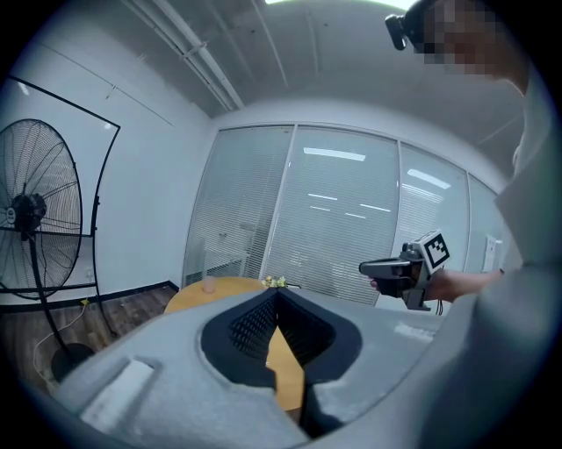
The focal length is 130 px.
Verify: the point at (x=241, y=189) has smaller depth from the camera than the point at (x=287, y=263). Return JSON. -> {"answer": false}
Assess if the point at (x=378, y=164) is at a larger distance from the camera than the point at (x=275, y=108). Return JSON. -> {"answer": false}
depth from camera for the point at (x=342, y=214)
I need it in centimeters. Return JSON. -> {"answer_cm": 112}
